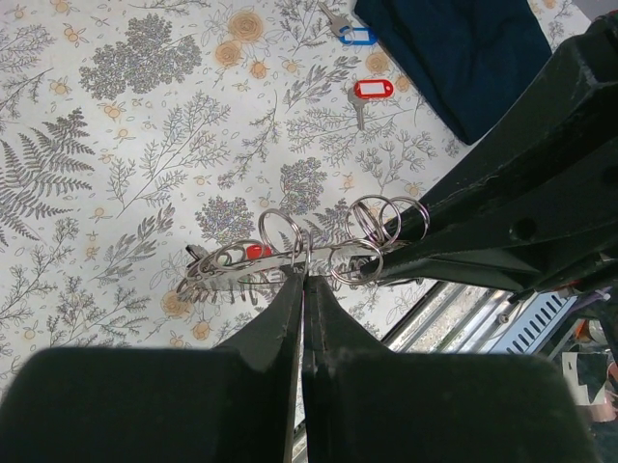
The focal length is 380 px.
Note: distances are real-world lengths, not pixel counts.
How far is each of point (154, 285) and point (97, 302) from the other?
5.8cm

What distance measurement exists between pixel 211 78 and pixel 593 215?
40.4 cm

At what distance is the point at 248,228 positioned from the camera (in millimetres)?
404

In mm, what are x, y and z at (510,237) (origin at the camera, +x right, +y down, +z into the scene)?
(69, 0, 130)

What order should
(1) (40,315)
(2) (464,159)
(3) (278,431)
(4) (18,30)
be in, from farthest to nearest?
1. (4) (18,30)
2. (1) (40,315)
3. (2) (464,159)
4. (3) (278,431)

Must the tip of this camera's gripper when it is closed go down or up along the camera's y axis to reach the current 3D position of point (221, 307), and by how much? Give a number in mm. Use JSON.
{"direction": "down", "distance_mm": 55}

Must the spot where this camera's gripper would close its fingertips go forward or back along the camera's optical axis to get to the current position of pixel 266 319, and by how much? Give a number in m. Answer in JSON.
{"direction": "back", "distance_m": 0.053}

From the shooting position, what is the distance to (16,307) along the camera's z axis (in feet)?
1.186

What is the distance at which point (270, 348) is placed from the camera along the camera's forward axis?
7.6 centimetres

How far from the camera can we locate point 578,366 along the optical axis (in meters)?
1.037

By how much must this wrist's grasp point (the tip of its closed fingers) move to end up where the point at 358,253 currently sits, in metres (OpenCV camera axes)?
(0.025, -0.011, 0.018)

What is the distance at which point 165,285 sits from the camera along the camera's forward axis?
1.261ft

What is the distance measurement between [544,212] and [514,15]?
1.449ft

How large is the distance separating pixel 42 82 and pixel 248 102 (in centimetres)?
21.6

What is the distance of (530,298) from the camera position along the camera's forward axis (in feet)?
1.456

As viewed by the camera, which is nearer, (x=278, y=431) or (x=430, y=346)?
(x=278, y=431)

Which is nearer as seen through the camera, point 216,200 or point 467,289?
point 216,200

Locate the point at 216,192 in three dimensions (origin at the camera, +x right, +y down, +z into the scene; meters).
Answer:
(-0.102, -0.047, 0.404)

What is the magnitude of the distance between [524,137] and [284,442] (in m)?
0.121

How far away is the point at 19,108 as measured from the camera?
1.260 feet

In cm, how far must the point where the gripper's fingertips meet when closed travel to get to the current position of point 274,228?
26.3

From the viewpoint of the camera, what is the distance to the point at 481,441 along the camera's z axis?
0.095 feet

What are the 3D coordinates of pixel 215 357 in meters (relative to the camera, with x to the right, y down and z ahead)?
(-0.009, 0.011, 0.033)

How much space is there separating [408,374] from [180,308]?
385 mm

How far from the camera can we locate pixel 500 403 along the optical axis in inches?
1.21

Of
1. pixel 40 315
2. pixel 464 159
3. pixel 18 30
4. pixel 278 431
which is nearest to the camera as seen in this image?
pixel 278 431
